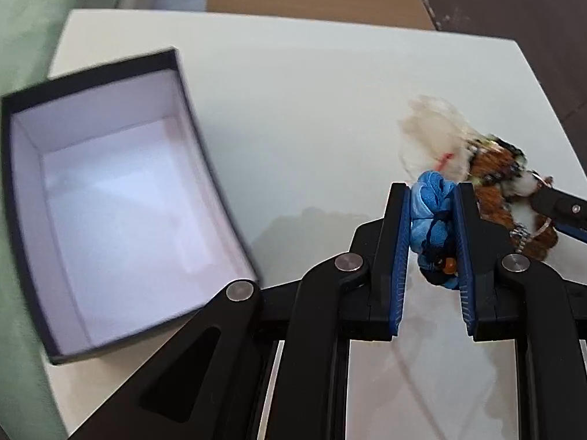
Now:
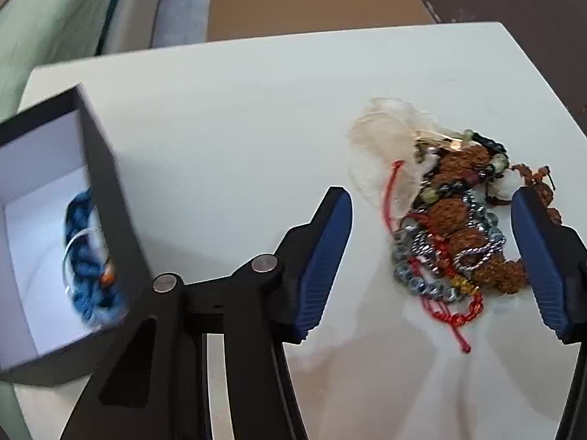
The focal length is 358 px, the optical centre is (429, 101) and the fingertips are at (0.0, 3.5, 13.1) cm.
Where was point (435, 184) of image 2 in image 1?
[478, 174]
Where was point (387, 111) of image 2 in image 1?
[437, 110]
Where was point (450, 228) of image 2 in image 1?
[491, 209]
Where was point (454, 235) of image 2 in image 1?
[493, 215]
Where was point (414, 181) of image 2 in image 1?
[459, 171]
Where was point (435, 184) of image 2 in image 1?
[477, 174]
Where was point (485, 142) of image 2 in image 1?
[507, 147]
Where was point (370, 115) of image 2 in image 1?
[422, 112]
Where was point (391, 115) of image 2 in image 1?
[442, 114]
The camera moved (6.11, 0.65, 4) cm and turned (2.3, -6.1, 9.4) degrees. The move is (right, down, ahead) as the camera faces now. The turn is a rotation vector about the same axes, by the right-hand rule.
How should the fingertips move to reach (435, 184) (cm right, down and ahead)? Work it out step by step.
In image 1: (478, 174)
Lens distortion: small
Corrected for the turn = (478, 174) rotated by (-2.3, 6.1, -9.4) degrees = (531, 178)
Disparity in x = 531 - 435 = 96 px
Pixels from centre = 531 - 429 = 102 px
Depth = (focal length * move right - pixels from centre * move ahead) / disparity = (358 * 6.11 - 102 * 4) / 96 = (2187.38 - 408) / 96 = 1779.38 / 96 = 18.5 cm
Right of the camera = (x - centre x) * depth / focal length = (435 - 429) * 18.5 / 358 = 0.3 cm
Down from the camera = (y - centre y) * depth / focal length = (184 - 101) * 18.5 / 358 = 4.3 cm
Offset = (right, down, depth) - fingertips = (0.3, 4.3, 18.5) - (0.0, 3.5, 13.1) = (0.3, 0.8, 5.4) cm
Is that point where the fingertips would close? no
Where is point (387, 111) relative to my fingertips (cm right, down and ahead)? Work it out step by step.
In image 1: (437, 110)
Lens distortion: small
Corrected for the turn = (437, 110) rotated by (-2.3, 6.1, -9.4) degrees = (478, 120)
Disparity in x = 478 - 387 = 91 px
Pixels from centre = 478 - 429 = 49 px
Depth = (focal length * move right - pixels from centre * move ahead) / disparity = (358 * 6.11 - 49 * 4) / 91 = (2187.38 - 196) / 91 = 1991.38 / 91 = 21.9 cm
Right of the camera = (x - centre x) * depth / focal length = (387 - 429) * 21.9 / 358 = -2.6 cm
Down from the camera = (y - centre y) * depth / focal length = (111 - 101) * 21.9 / 358 = 0.6 cm
Offset = (right, down, depth) - fingertips = (-2.6, 0.6, 21.9) - (0.0, 3.5, 13.1) = (-2.6, -2.9, 8.8) cm
Is that point where the fingertips would close? no
